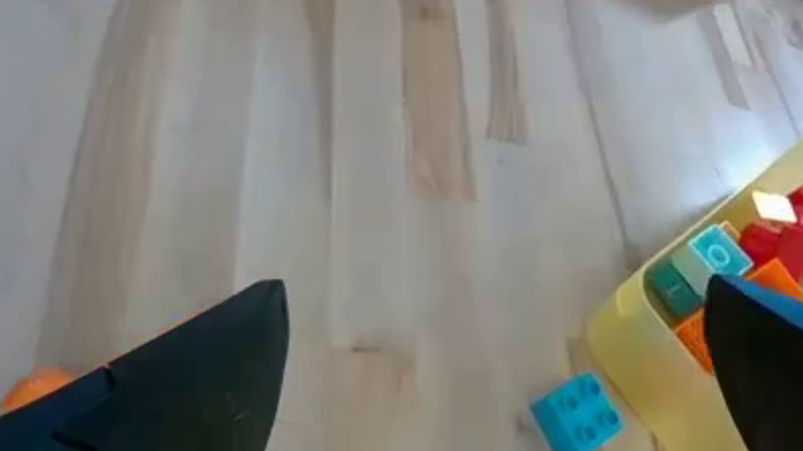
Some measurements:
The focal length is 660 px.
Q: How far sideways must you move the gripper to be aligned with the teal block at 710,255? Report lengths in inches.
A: right by 5 in
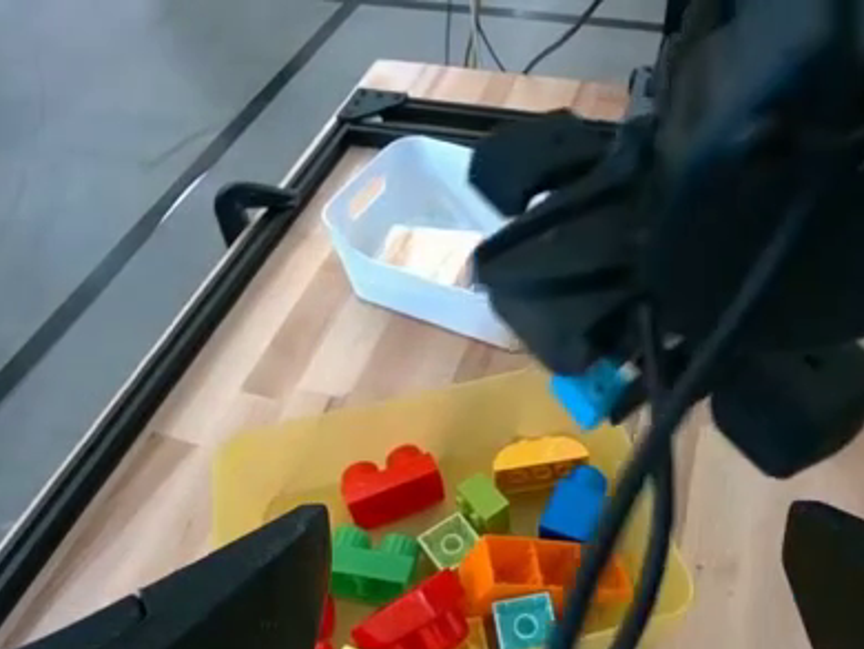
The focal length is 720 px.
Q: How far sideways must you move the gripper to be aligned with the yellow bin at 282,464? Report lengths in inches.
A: left by 6 in
